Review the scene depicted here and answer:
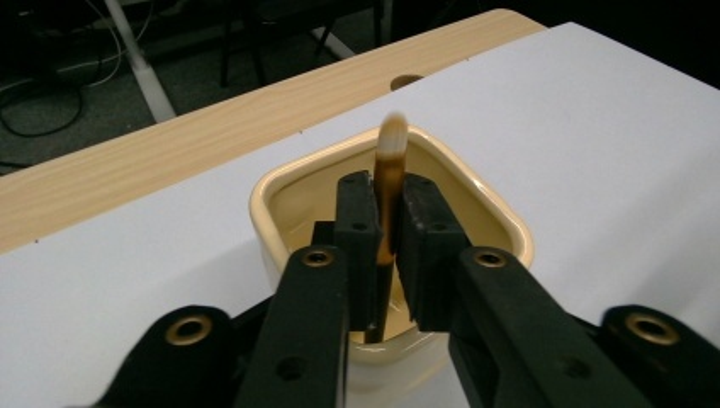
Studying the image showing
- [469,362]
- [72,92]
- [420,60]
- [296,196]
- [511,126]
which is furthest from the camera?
[72,92]

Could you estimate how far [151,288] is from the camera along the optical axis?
0.726 ft

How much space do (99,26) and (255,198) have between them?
1801mm

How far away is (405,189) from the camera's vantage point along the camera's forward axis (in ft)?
0.334

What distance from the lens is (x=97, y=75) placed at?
1353 mm

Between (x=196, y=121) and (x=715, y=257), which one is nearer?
(x=715, y=257)

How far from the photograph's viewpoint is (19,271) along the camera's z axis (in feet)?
0.737

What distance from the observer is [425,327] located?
0.281ft

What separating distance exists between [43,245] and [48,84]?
1.429m

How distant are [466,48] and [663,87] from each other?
210 millimetres

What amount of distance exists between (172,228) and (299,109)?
17.4 centimetres

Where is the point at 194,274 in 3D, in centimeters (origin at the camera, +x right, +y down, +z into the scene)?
(-10.2, 4.4, 22.8)

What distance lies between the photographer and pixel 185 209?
0.258m

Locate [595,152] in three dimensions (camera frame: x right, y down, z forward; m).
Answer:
(0.204, -0.044, 0.314)

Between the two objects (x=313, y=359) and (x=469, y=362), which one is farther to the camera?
(x=469, y=362)

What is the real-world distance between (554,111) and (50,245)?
41.7cm

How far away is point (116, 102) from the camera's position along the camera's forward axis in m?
1.280

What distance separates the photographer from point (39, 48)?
1.177m

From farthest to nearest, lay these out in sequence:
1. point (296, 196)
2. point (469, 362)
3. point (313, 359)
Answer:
point (296, 196)
point (469, 362)
point (313, 359)

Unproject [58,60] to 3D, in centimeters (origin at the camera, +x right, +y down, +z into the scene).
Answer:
(-113.6, -54.2, 138.2)

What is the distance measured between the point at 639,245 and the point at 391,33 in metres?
1.241

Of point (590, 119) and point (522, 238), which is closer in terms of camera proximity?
point (522, 238)

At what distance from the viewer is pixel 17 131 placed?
116.9 centimetres
